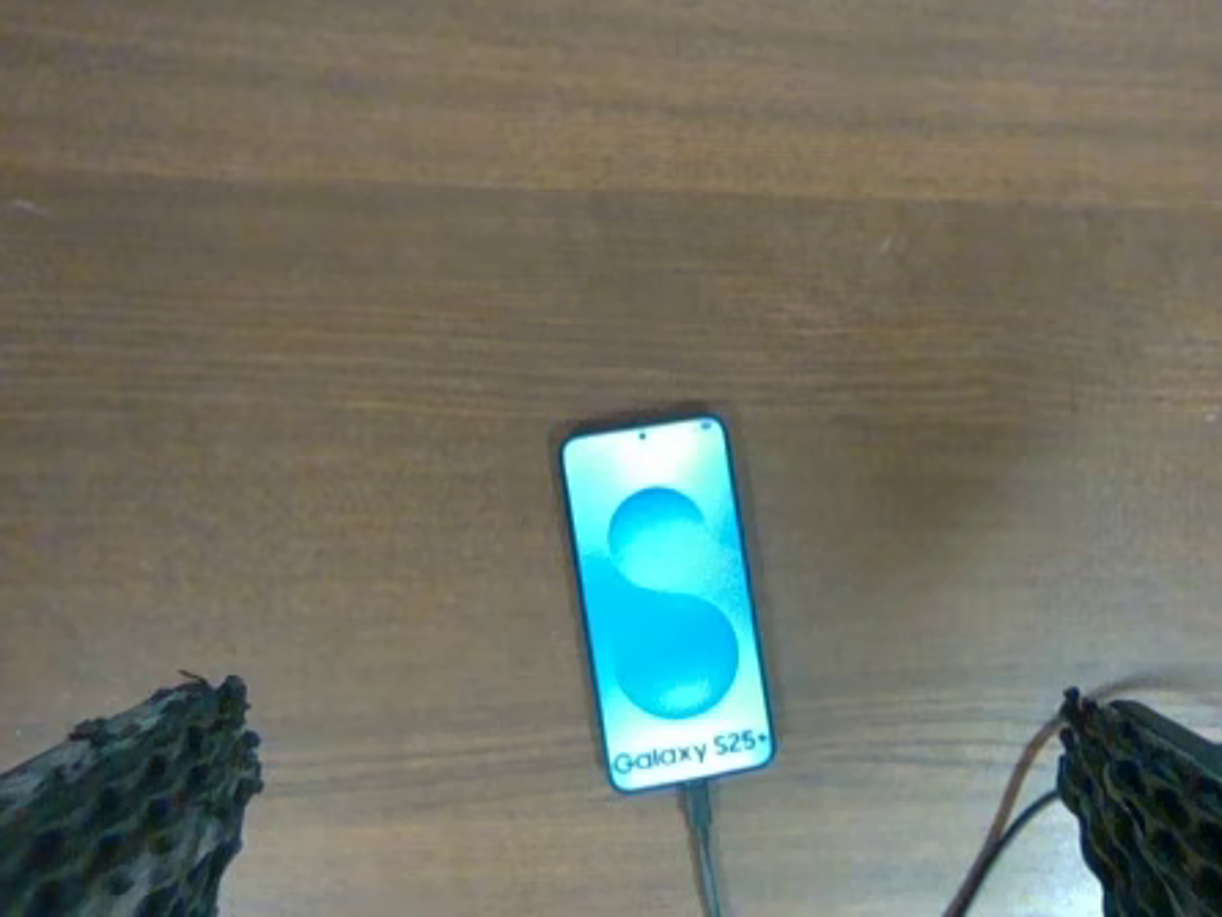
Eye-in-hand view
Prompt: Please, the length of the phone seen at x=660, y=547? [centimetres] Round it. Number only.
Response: 16

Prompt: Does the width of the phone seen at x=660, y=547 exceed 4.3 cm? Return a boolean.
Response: True

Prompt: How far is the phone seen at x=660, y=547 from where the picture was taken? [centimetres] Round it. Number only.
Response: 39

